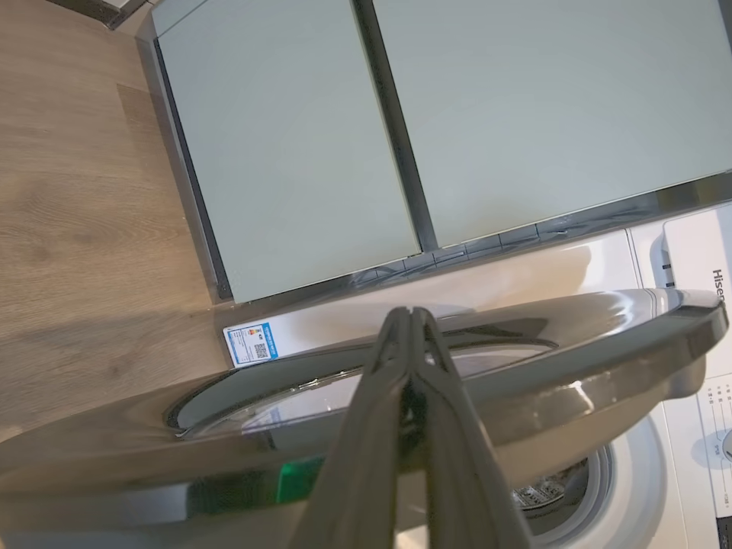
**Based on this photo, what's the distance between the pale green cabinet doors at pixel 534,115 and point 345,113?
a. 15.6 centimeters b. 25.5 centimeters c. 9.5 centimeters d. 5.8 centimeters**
b

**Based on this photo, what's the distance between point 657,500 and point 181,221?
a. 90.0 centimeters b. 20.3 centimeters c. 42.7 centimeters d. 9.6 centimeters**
a

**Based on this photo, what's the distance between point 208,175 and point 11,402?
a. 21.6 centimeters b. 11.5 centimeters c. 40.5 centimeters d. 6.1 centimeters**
c

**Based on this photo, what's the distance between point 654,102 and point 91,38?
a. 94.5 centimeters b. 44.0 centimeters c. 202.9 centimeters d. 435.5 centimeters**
a

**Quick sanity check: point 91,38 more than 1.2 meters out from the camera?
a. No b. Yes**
a

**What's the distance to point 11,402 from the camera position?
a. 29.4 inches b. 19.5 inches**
b

